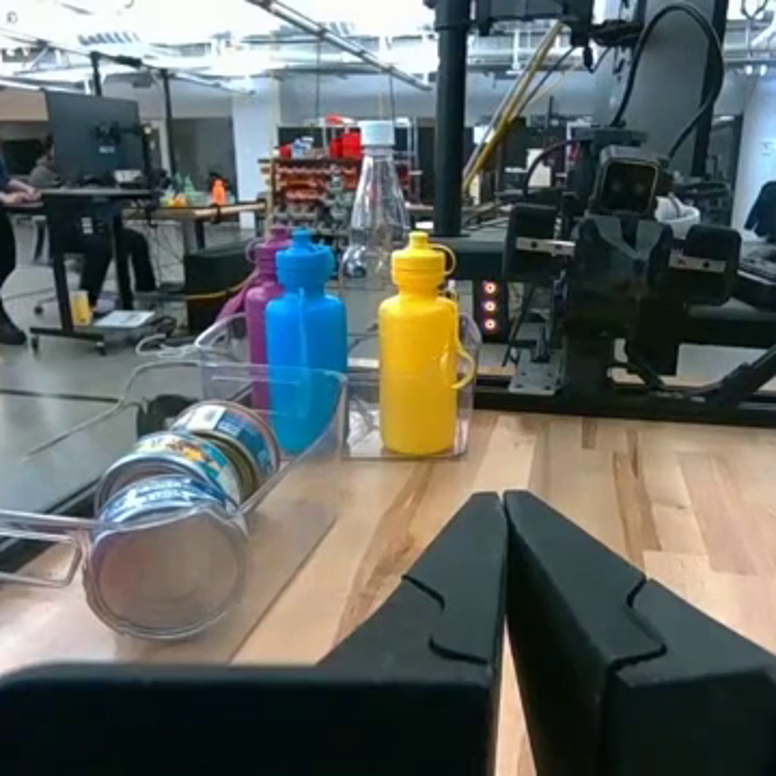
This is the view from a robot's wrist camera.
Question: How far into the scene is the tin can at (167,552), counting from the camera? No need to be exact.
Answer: ~36 centimeters.

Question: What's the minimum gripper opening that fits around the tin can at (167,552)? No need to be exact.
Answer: ~8 centimeters.

